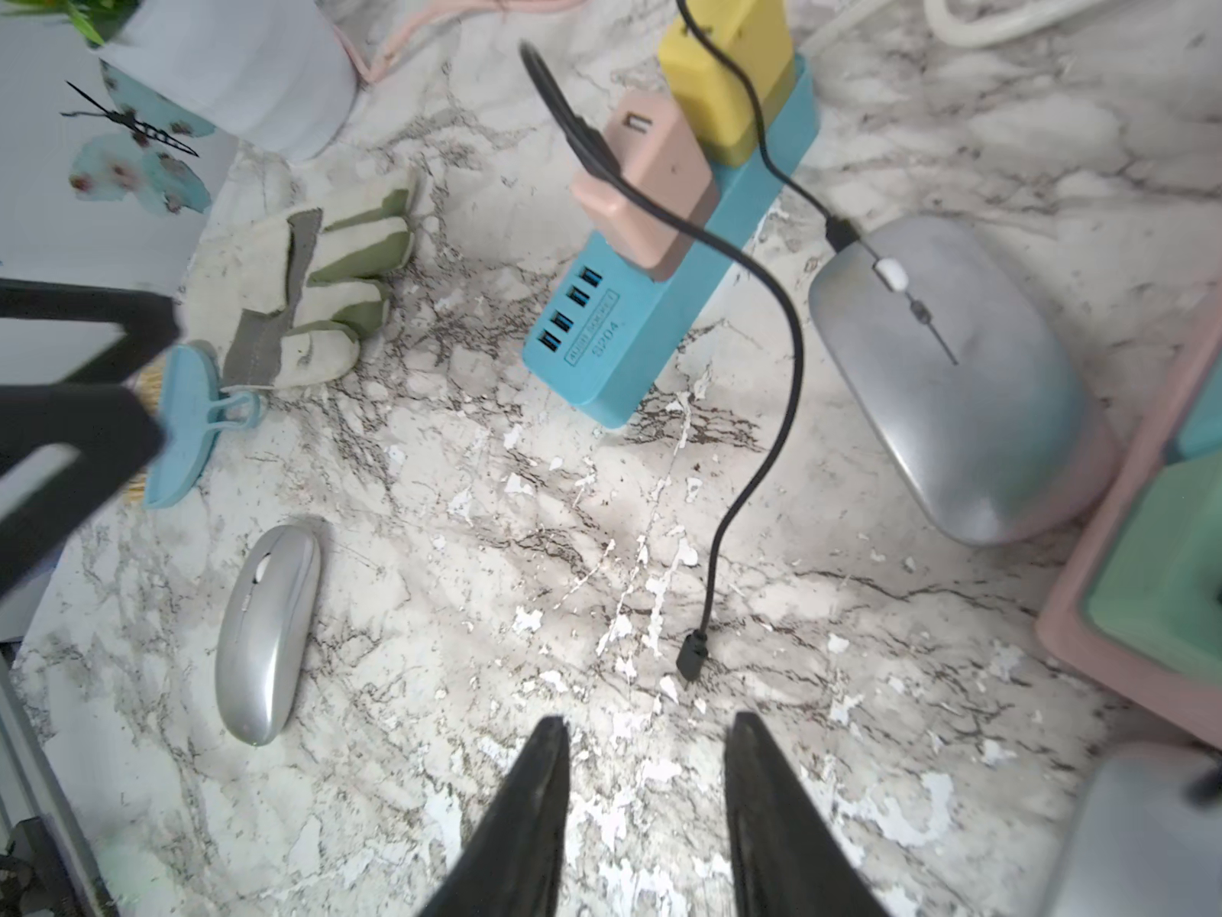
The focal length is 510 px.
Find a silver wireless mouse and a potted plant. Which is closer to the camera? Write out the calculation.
Silver wireless mouse: at (270, 603), depth ≈ 27.8 cm
Potted plant: at (250, 62), depth ≈ 33.3 cm
Depths: 27.8 < 33.3
Closer to the camera: silver wireless mouse
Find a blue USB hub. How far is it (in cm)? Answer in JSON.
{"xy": [612, 326], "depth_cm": 20.9}
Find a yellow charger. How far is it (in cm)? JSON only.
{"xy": [724, 119], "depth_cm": 18.1}
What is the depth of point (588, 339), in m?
0.213
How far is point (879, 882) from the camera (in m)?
0.160
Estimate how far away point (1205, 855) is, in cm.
12.0
